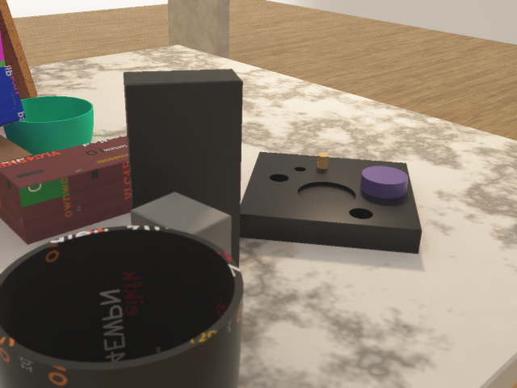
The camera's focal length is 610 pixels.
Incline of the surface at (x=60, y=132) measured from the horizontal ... 86 degrees
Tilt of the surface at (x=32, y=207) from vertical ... 0 degrees
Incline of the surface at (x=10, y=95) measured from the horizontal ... 68 degrees
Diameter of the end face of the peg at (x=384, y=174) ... 41 millimetres
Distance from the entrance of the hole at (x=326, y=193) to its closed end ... 4 millimetres
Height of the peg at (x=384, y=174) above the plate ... 14 millimetres
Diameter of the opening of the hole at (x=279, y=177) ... 18 millimetres
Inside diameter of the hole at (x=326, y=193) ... 51 millimetres
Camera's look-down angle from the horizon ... 25 degrees
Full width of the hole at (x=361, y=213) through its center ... 20 millimetres
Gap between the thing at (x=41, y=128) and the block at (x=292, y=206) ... 191 millimetres
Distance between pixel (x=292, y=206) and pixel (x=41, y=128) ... 286 millimetres
